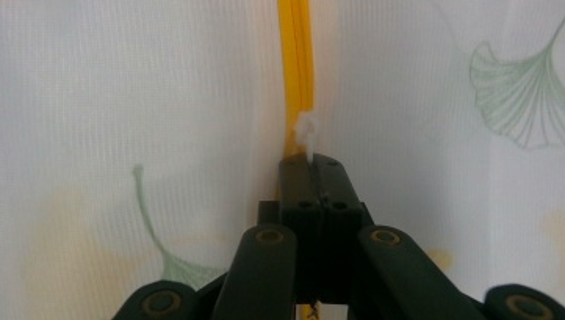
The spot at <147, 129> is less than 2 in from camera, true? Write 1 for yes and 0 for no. 0
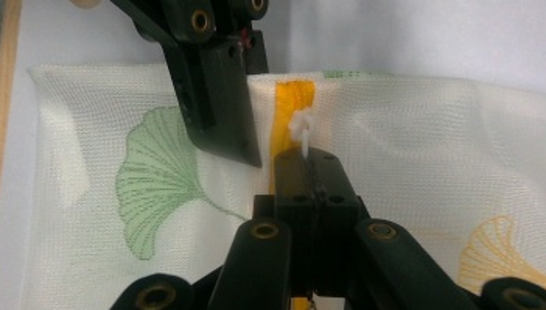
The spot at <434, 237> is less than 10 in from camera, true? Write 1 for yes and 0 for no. 1
